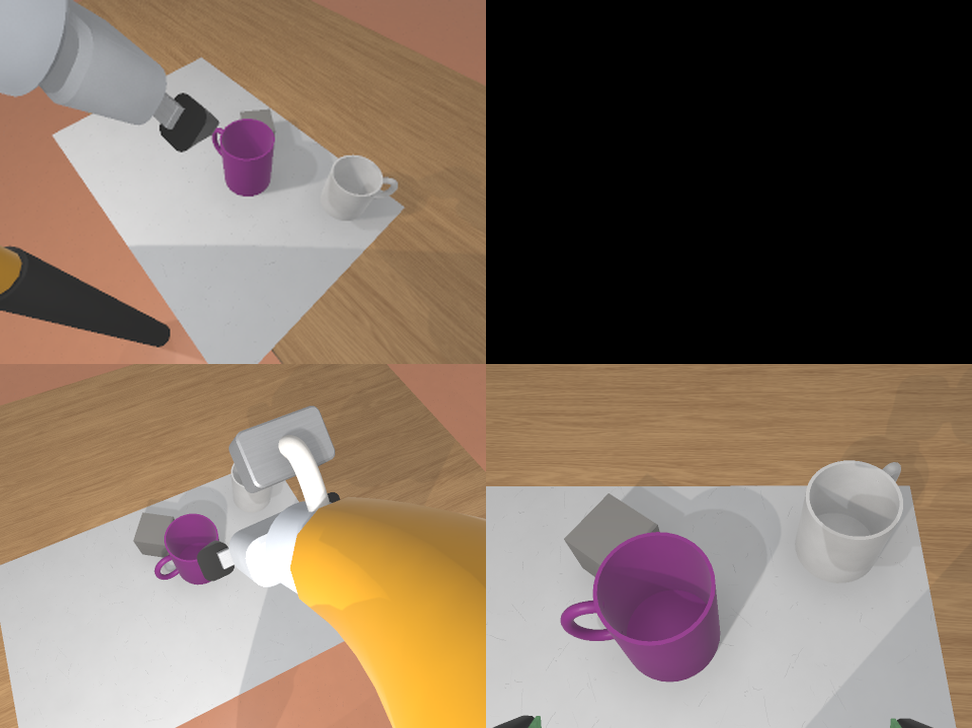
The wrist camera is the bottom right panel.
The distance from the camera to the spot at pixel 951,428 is 54.4 cm.
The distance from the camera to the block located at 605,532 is 42.0 cm.
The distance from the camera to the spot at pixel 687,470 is 52.4 cm.
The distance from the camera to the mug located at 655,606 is 44.6 cm.
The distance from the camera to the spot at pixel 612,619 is 37.8 cm.
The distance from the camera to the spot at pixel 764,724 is 40.0 cm.
